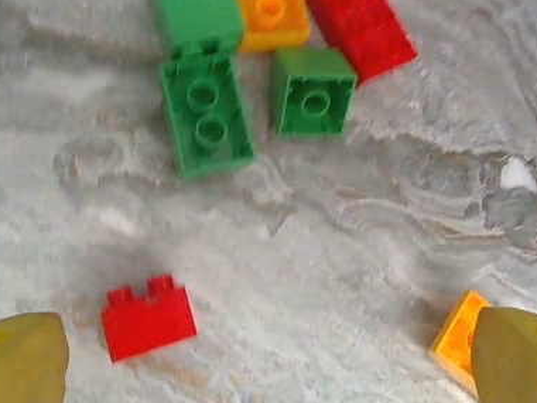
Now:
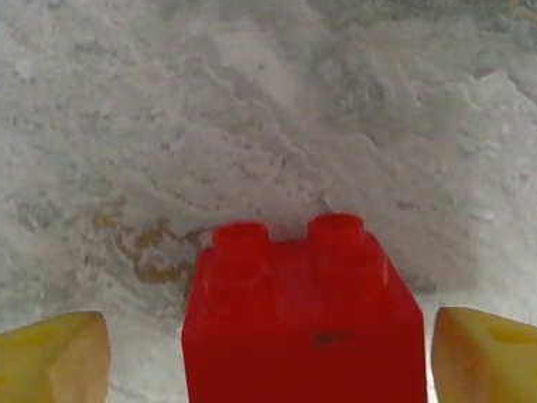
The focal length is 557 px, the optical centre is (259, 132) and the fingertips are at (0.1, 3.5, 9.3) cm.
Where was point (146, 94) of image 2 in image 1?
[71, 242]
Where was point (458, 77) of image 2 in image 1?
[199, 212]
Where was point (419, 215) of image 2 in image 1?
[195, 272]
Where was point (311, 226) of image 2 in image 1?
[149, 285]
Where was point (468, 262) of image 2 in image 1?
[221, 289]
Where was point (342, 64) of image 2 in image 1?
[151, 216]
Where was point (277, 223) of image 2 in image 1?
[134, 287]
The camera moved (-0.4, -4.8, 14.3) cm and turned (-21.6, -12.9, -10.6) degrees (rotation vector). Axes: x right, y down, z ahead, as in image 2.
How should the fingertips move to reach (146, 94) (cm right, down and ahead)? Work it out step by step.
In image 1: (71, 242)
Lens distortion: small
With the camera's turn undone = (71, 242) rotated by (21.6, 12.9, 10.6) degrees = (206, 6)
Parallax in y = 6 - 94 = -88 px
Pixels from centre = 6 - 132 = -126 px
Depth = (focal length * move down - pixels from centre * move ahead) / parallax = (557 * (-4.8) - (-126) * 14.3) / (-88) = (-2673.6 - (-1801.8)) / (-88) = -871.8 / (-88) = 9.9 cm
Right of the camera = (x - centre x) * depth / focal length = (146 - 259) * 9.9 / 557 = -2.0 cm
Down from the camera = (y - centre y) * depth / focal length = (94 - 132) * 9.9 / 557 = -0.7 cm
Offset = (right, down, depth) - fingertips = (-2.0, -0.7, 9.9) - (0.1, 3.5, 9.3) = (-2.1, -4.2, 0.6) cm
If I closed now, would that point be between the fingertips? no
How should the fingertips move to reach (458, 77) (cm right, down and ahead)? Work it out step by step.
In image 1: (199, 212)
Lens distortion: small
With the camera's turn undone = (199, 212) rotated by (21.6, 12.9, 10.6) degrees = (332, -2)
Parallax in x = 332 - 458 = -126 px
Pixels from centre = 332 - 259 = 73 px
Depth = (focal length * move right - pixels from centre * move ahead) / parallax = (557 * (-0.4) - 73 * 14.3) / (-126) = (-222.8 - 1043.9) / (-126) = -1266.7 / (-126) = 10.1 cm
Right of the camera = (x - centre x) * depth / focal length = (458 - 259) * 10.1 / 557 = 3.6 cm
Down from the camera = (y - centre y) * depth / focal length = (77 - 132) * 10.1 / 557 = -1.0 cm
Offset = (right, down, depth) - fingertips = (3.6, -1.0, 10.1) - (0.1, 3.5, 9.3) = (3.5, -4.5, 0.8) cm
If I closed now, would that point be between the fingertips? no
